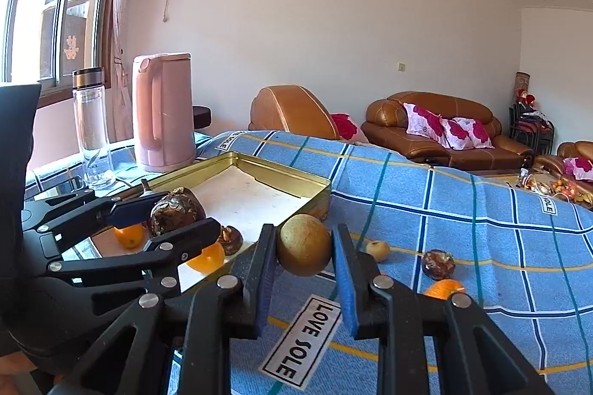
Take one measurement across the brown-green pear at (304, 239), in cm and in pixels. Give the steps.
True span ≈ 2.9 cm
Edges: (304, 213), (304, 276)
Apparent span = 276 - 213 = 63 px
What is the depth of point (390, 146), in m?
2.194
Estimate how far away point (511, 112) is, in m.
2.910
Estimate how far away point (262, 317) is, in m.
0.071
